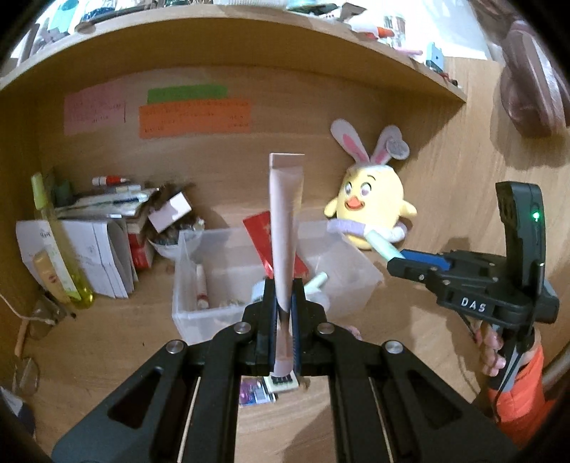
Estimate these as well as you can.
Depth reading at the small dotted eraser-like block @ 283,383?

0.189 m

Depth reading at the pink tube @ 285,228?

0.083 m

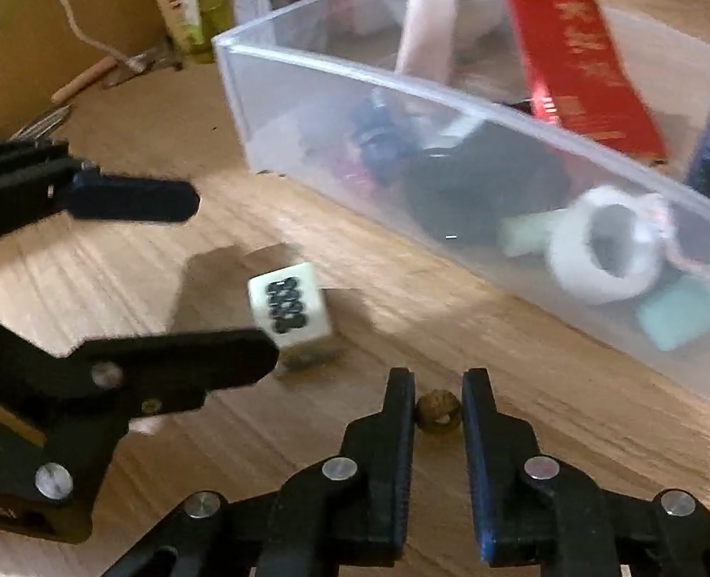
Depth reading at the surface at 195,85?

0.328 m

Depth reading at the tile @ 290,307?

0.152 m

